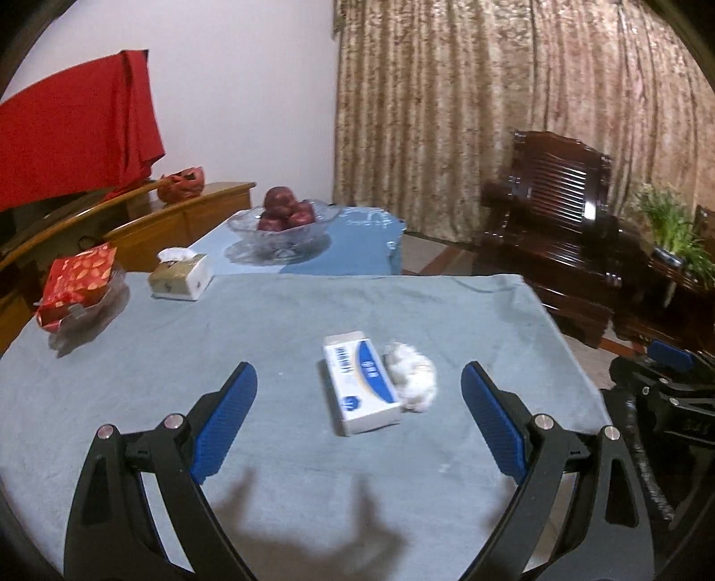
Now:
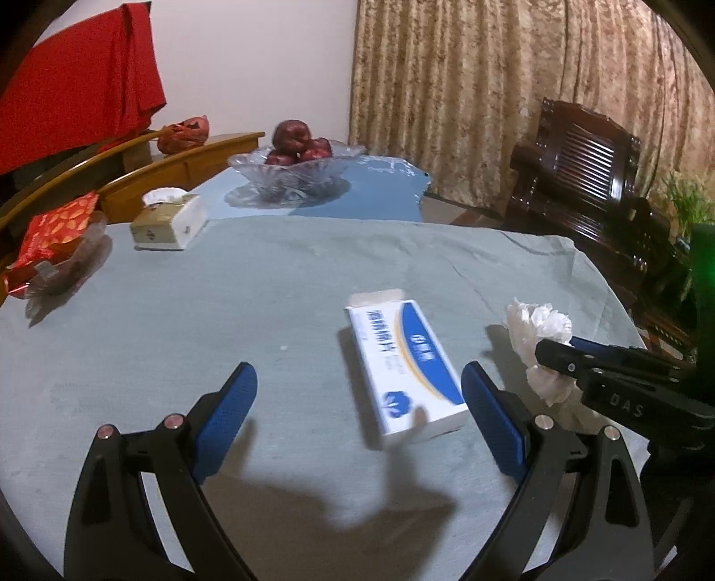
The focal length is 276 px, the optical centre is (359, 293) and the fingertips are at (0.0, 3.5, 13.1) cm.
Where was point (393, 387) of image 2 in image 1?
[349, 394]
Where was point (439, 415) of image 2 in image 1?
[378, 409]
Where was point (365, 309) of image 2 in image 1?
[334, 346]
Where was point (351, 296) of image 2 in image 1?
[325, 337]
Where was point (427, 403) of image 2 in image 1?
[371, 402]
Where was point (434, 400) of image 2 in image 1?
[375, 400]
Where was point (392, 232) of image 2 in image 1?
[359, 286]
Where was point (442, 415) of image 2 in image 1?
[380, 409]
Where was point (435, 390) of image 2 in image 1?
[377, 394]
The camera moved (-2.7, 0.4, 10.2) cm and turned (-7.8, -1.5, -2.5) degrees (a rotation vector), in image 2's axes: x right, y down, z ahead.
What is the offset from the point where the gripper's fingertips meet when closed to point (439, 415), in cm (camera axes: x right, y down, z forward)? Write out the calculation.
In image 1: (378, 409)
Lens distortion: too large to triangulate
Depth ≈ 13.8 cm
Right of the camera ≈ 4.5 cm
Down from the camera ≈ 6.8 cm
Offset = (right, down, depth) - fingertips = (4.5, 6.8, 13.8) - (0.0, 3.5, 13.1) = (4.5, 3.3, 0.7) cm
Between the fingers? no
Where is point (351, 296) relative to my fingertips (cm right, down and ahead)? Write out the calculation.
In image 1: (325, 337)
Lens distortion: too large to triangulate
Depth ≈ 24.4 cm
Right of the camera = (x - centre x) · depth / focal length = (351 - 359) · 24.4 / 276 = -0.7 cm
Down from the camera = (y - centre y) · depth / focal length = (296 - 293) · 24.4 / 276 = 0.3 cm
Offset = (right, down, depth) - fingertips = (-0.7, 0.3, 24.4) - (0.0, 3.5, 13.1) = (-0.7, -3.2, 11.3) cm
Between the fingers? no
